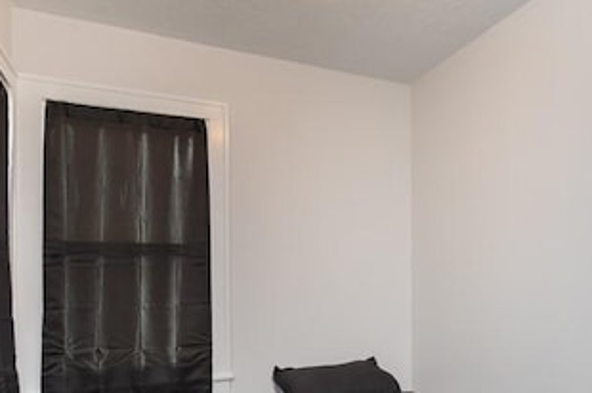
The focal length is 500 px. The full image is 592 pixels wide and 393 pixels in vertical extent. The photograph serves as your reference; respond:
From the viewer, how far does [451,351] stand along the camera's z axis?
2861 millimetres

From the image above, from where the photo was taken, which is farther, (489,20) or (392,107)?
(392,107)

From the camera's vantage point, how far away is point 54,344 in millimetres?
2757

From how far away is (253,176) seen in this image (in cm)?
321

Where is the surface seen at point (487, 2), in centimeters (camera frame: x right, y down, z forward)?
(96, -94, 251)

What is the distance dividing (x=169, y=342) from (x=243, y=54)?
1742 millimetres

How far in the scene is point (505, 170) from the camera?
253 centimetres

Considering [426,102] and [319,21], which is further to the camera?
[426,102]

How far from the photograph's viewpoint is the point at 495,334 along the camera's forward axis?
8.15 ft

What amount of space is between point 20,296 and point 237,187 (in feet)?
3.99

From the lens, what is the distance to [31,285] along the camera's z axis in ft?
9.25

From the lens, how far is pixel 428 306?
3156 mm

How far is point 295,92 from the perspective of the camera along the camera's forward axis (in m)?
3.38

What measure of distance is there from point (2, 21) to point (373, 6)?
169 cm

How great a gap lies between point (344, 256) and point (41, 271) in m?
1.64

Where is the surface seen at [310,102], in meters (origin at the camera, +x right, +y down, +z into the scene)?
(0.13, -0.58, 3.40)

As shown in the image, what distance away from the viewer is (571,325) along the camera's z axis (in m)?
1.97

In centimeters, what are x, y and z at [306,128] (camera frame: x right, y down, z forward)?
(10, -41, 337)

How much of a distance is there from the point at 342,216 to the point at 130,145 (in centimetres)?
126

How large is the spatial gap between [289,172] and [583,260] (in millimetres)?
1869
